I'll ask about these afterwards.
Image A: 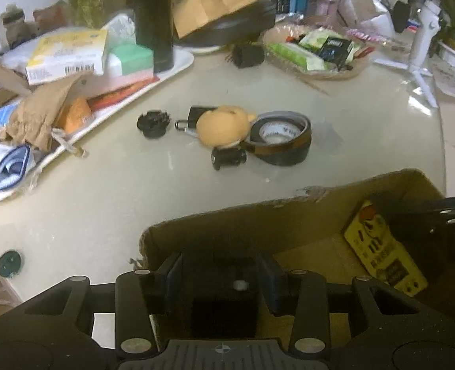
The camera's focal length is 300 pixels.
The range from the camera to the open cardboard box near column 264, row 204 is 19.2 cm.
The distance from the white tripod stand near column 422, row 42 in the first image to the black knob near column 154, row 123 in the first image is 56.2 cm.
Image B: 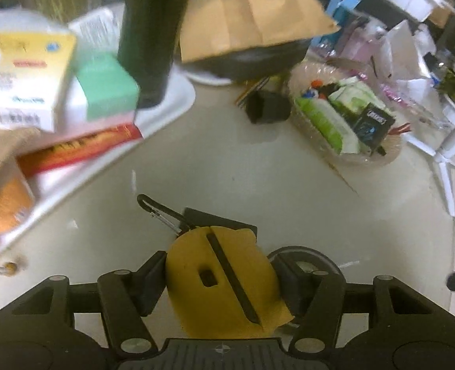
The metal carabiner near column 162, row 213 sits 26.1 cm from the camera.
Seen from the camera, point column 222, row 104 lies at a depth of 38.3 cm.
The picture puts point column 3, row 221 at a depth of 17.1 cm.
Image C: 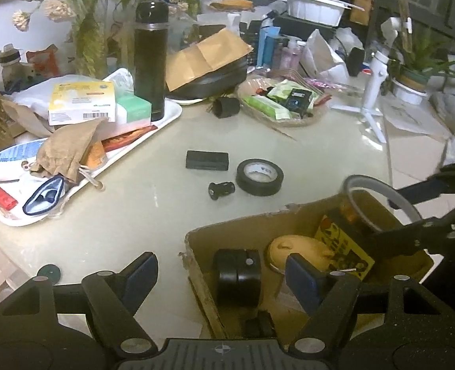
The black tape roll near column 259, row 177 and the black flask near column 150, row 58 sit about 29.8 cm from each other.
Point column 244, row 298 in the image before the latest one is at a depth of 10.9 cm.
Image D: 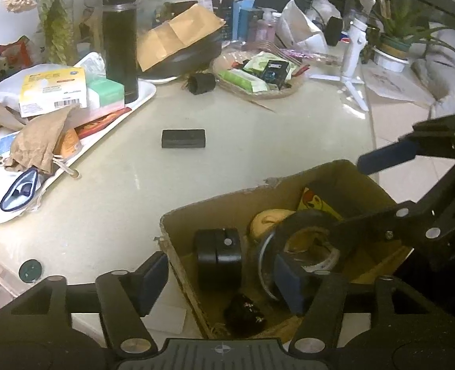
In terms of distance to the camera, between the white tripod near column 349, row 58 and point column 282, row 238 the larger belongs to the white tripod near column 349, row 58.
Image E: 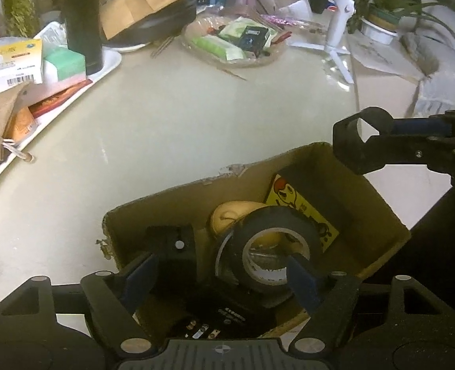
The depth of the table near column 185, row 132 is 39.5 cm.
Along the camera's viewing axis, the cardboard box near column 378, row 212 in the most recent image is 25.2 cm out.
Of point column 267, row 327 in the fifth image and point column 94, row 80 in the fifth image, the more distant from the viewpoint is point column 94, row 80 in the fifth image.
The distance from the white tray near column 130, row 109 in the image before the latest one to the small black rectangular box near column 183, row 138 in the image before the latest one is 12.7 cm.
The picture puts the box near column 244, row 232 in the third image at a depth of 29.2 cm.
